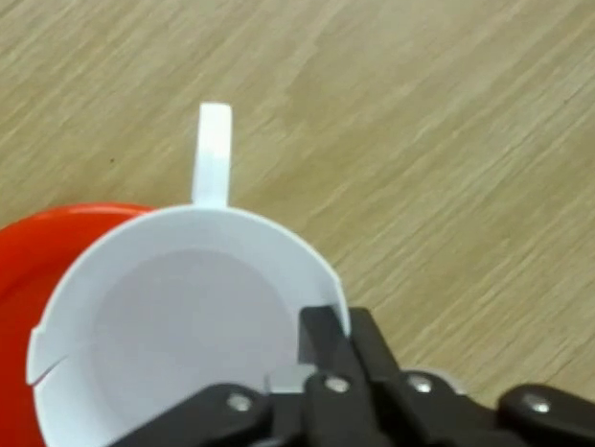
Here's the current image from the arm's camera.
> What distance is there between the surface at (400, 264) and the mug seen at (186, 325)? Measure in mm. Roughly is fine. Number only.
117
> Who's closer to the camera, the surface at (568, 99) or the surface at (161, 293)?
surface at (161, 293)
> Which object has the greater depth, the mug seen at (186, 325) or the surface at (383, 38)?
surface at (383, 38)
